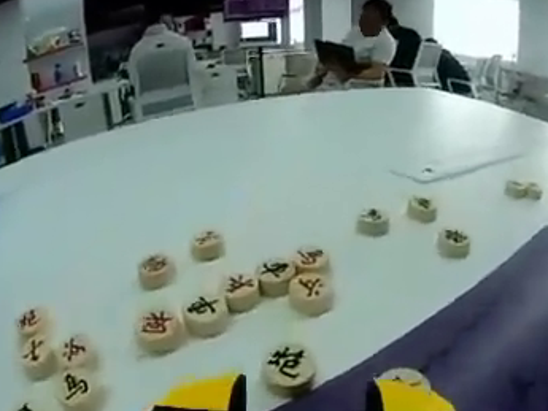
Is the spot at [283, 338] at less than 10 centimeters from the camera?
A. No
B. Yes
A. No
Is the spot at [475, 357] at less than 8 centimeters from the camera?
A. Yes
B. No
B. No
Is the spot at [64, 124] at less than 100 centimeters from the camera?
A. No
B. Yes
A. No
Is the white strip @ [455, 162] at less than 71 centimeters from the camera?
A. Yes
B. No
A. Yes
Is the spot at [132, 126] at less than 150 centimeters from the camera?
A. Yes
B. No
A. Yes
